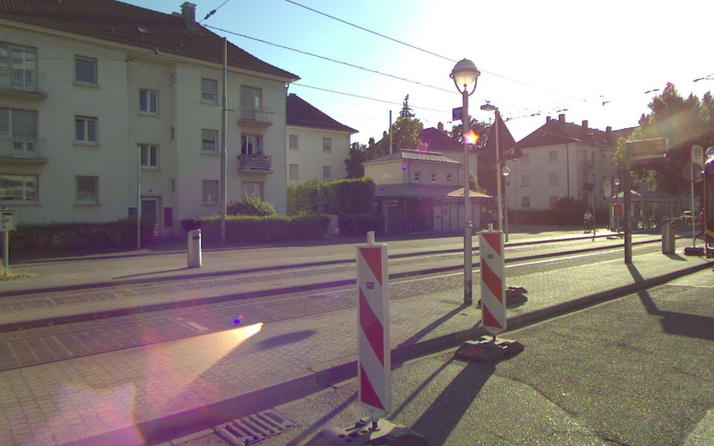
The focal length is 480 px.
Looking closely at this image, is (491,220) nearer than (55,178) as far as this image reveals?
No

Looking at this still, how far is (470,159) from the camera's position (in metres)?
7.49

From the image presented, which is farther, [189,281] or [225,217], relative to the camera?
[225,217]

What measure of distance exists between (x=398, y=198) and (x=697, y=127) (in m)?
33.6

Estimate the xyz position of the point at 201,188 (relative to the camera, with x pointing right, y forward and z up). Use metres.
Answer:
(-9.00, 27.36, 1.93)

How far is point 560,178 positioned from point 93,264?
58879 millimetres

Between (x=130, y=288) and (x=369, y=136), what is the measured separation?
1510 inches

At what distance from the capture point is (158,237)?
2571 cm

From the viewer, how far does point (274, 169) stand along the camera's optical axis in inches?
1206

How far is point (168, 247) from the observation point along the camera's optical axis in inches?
844

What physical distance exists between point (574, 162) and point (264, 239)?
4862cm

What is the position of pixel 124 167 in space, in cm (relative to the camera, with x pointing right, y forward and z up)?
(-1212, 2462, 277)

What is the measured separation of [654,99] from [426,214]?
113ft

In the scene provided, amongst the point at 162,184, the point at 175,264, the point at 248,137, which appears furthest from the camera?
the point at 248,137

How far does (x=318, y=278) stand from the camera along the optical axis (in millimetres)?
10660

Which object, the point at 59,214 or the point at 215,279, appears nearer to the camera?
the point at 215,279

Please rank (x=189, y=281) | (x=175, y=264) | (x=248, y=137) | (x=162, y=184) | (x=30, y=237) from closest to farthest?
(x=189, y=281)
(x=175, y=264)
(x=30, y=237)
(x=162, y=184)
(x=248, y=137)

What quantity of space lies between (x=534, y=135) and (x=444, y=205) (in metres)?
37.0

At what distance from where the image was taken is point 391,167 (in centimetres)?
3623

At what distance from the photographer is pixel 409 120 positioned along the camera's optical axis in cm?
6303

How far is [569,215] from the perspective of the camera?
52.3 m

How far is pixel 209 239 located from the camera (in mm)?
23958

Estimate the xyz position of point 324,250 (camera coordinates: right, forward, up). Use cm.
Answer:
(-131, 1950, -110)
